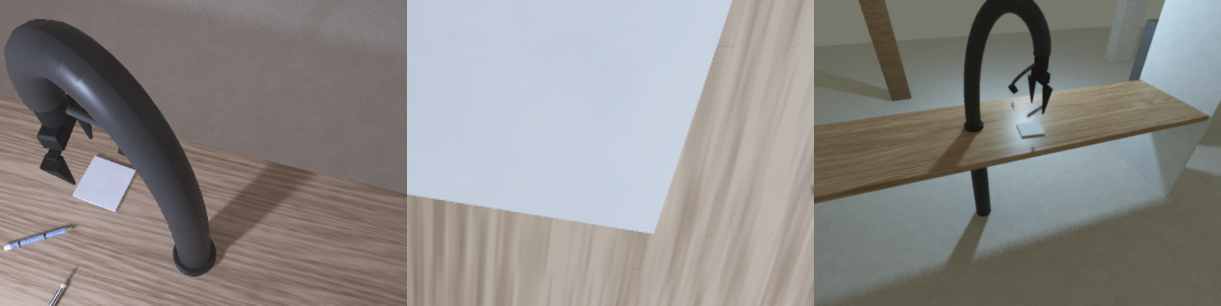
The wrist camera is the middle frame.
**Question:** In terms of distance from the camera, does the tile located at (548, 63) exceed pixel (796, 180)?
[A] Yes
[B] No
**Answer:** B

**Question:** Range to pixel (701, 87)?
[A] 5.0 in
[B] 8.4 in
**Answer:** B

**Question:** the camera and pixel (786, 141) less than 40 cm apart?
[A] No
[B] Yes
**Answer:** B

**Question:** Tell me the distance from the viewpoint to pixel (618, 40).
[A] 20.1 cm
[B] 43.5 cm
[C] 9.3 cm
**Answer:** A

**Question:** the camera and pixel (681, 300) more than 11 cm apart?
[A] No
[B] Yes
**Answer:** B

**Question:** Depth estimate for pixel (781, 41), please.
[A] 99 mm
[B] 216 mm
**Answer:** B

